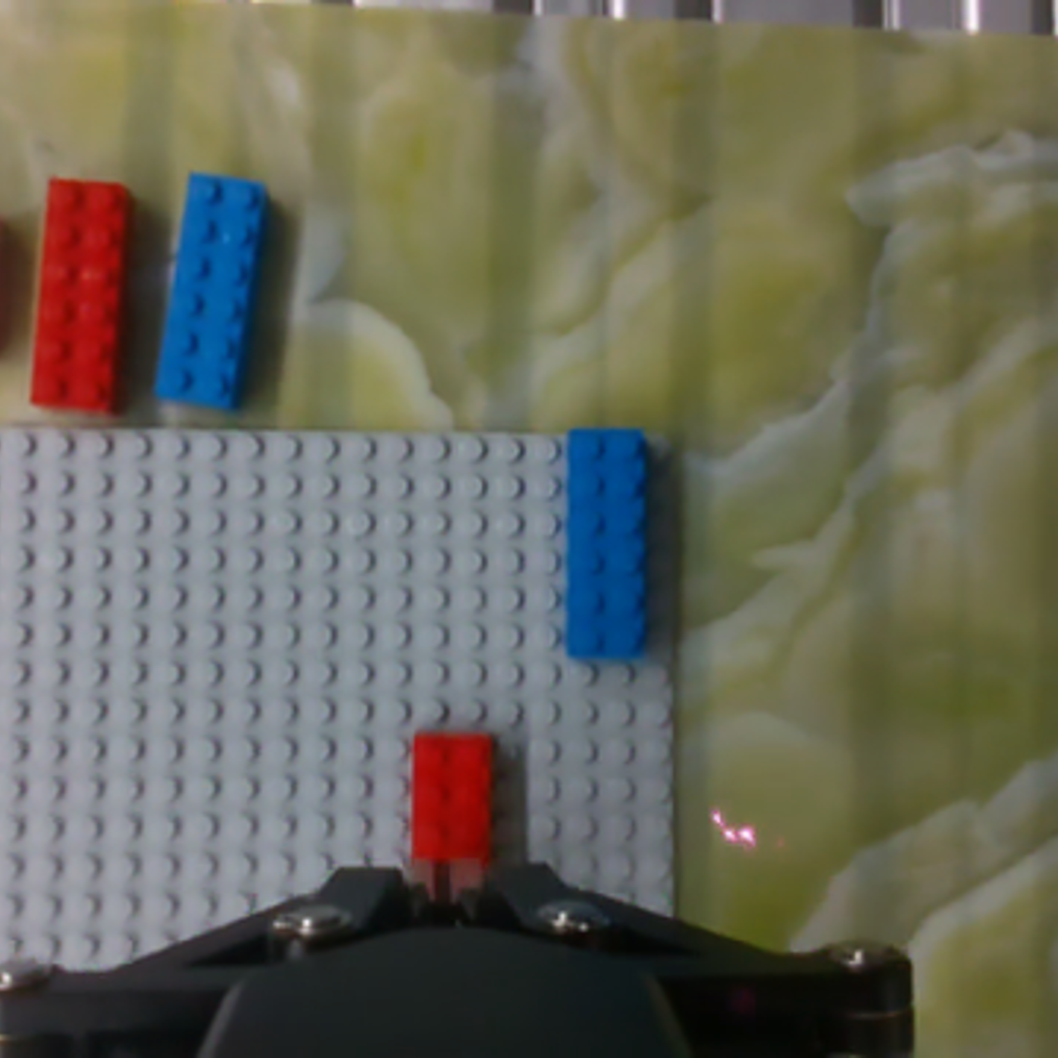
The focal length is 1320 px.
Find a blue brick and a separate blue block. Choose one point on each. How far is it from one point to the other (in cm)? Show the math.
Blue brick: at (609, 454), depth ≈ 27.7 cm
Separate blue block: at (221, 221), depth ≈ 27.7 cm
Difference in the image plane ≈ 9.4 cm
Depth difference = 27.7 − 27.7 = 0.0 cm
Total distance = √(difference in the image plane² + depth difference²) = √(9.4² + 0.0²) = 9.4 cm
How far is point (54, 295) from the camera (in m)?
0.275
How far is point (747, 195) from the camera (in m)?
0.291
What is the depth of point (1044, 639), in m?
0.288
